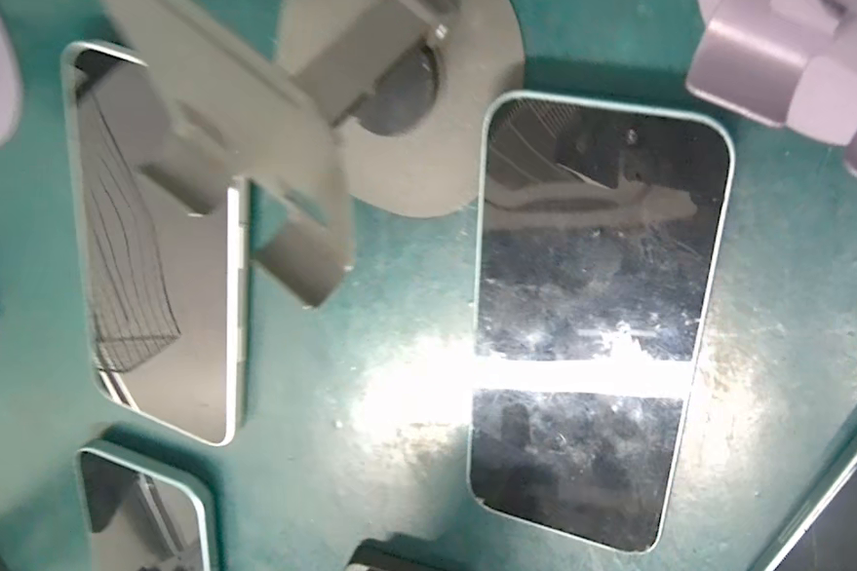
The phone at pixel (604, 183) has a width of 73 millimeters.
A ruler laid along the phone at pixel (604, 183) would read about 150 millimeters.
